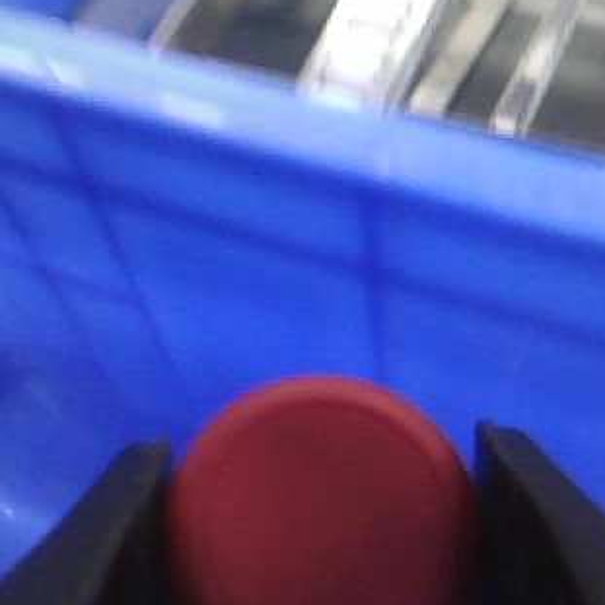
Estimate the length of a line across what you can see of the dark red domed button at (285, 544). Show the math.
Real size: about 3.5 cm
Edges: (170, 544), (477, 544)
Size in pixels = 477 - 170 = 307 px
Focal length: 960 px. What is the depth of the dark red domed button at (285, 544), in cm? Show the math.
Distance = focal length * real size / size in pixels = 960 * 3.5 / 307 = 10.9 cm
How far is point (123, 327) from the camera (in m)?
0.26
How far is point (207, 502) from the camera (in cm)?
10.9
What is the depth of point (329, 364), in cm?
22.9
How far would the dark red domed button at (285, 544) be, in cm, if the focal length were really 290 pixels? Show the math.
Distance = focal length * real size / size in pixels = 290 * 3.5 / 307 = 3.3 cm
